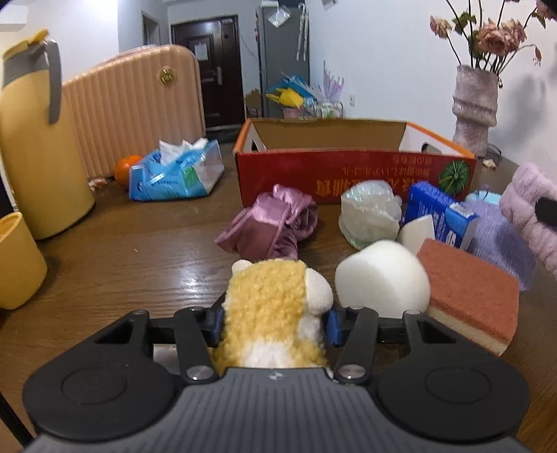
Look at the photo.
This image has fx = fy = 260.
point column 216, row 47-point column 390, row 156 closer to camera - Point column 390, row 156.
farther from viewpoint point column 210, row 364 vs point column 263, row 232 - Point column 263, row 232.
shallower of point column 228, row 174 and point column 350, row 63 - Point column 228, row 174.
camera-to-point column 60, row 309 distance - 17.9cm.
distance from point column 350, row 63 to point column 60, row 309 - 207.2cm.
